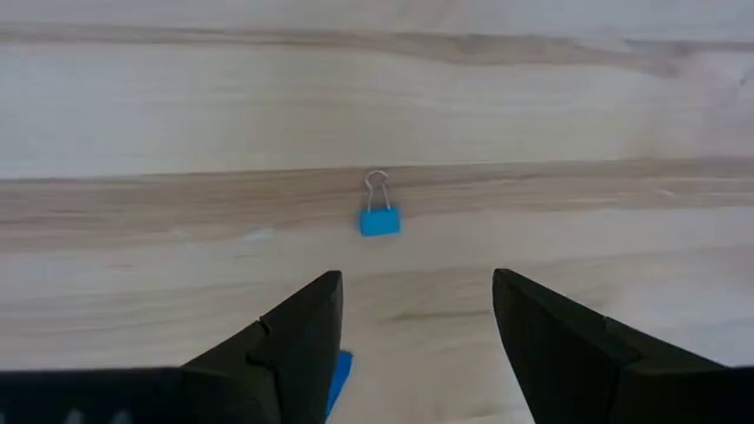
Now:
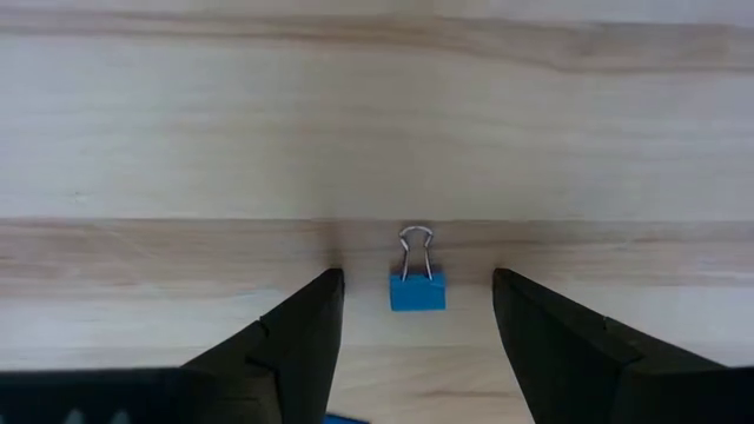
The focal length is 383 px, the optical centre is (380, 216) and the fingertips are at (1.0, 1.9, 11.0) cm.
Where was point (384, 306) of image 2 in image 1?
[356, 234]
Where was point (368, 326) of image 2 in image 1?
[345, 250]
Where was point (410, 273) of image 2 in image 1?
[374, 207]
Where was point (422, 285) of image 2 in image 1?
[383, 215]
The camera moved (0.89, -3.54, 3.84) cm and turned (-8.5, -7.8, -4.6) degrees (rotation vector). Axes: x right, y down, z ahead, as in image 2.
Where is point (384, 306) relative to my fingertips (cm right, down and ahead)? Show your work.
Same point in image 1: (356, 234)
Lens distortion: small
With the camera's turn undone = (356, 234) rotated by (8.5, 7.8, 4.6) degrees = (409, 177)
Disparity in y = 177 - 306 = -129 px
Pixels from centre = 177 - 216 = -39 px
Depth = (focal length * move down - pixels from centre * move ahead) / disparity = (383 * (-3.54) - (-39) * 3.84) / (-129) = (-1355.82 - (-149.76)) / (-129) = -1206.06 / (-129) = 9.3 cm
Right of the camera = (x - centre x) * depth / focal length = (384 - 380) * 9.3 / 383 = 0.1 cm
Down from the camera = (y - centre y) * depth / focal length = (306 - 216) * 9.3 / 383 = 2.2 cm
Offset = (right, down, depth) - fingertips = (0.1, 2.2, 9.3) - (1.0, 1.9, 11.0) = (-0.9, 0.3, -1.7) cm
Would closing now pinch that exact spot? yes
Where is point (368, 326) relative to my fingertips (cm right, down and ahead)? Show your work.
Same point in image 1: (345, 250)
Lens distortion: small
With the camera's turn undone = (345, 250) rotated by (8.5, 7.8, 4.6) degrees = (397, 192)
Disparity in y = 192 - 326 = -134 px
Pixels from centre = 192 - 216 = -24 px
Depth = (focal length * move down - pixels from centre * move ahead) / disparity = (383 * (-3.54) - (-24) * 3.84) / (-134) = (-1355.82 - (-92.16)) / (-134) = -1263.66 / (-134) = 9.4 cm
Right of the camera = (x - centre x) * depth / focal length = (368 - 380) * 9.4 / 383 = -0.3 cm
Down from the camera = (y - centre y) * depth / focal length = (326 - 216) * 9.4 / 383 = 2.7 cm
Offset = (right, down, depth) - fingertips = (-0.3, 2.7, 9.4) - (1.0, 1.9, 11.0) = (-1.3, 0.8, -1.6) cm
Would closing now pinch that exact spot? yes
